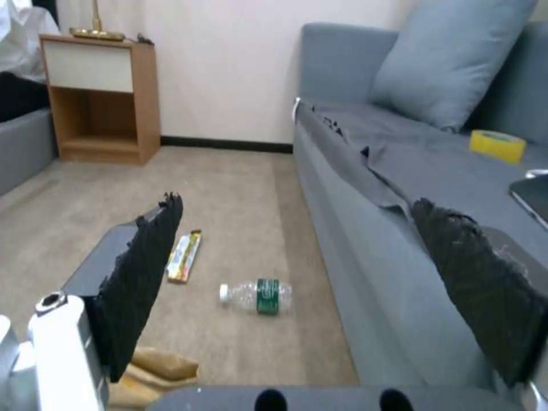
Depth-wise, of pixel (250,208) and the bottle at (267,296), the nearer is the bottle at (267,296).
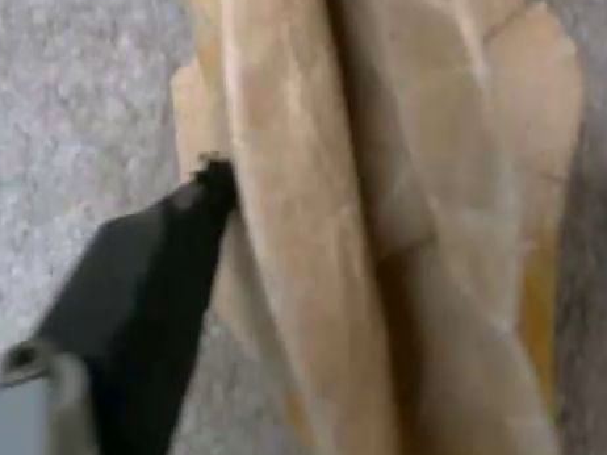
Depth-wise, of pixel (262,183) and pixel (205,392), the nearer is pixel (262,183).
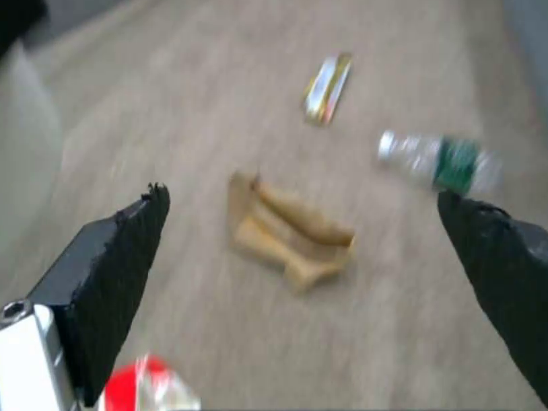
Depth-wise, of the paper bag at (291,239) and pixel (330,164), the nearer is the paper bag at (291,239).
